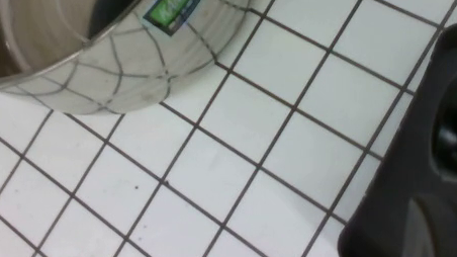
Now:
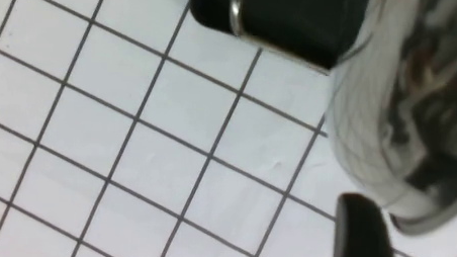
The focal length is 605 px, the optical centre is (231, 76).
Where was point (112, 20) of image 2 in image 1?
[243, 228]
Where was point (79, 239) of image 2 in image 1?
out of view
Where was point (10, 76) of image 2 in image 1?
out of view
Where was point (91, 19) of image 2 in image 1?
[223, 223]
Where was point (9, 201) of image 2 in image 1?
out of view
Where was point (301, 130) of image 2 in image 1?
out of view
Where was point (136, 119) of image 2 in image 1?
out of view
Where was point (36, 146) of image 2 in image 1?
out of view
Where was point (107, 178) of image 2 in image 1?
out of view
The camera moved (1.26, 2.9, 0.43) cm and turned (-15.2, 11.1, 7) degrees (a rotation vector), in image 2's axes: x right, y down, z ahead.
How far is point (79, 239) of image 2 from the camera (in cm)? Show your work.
Same point in image 1: out of view, so can't triangulate
Depth ≈ 36.7 cm
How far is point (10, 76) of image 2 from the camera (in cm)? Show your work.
Same point in image 1: out of view, so can't triangulate
Depth ≈ 37.3 cm
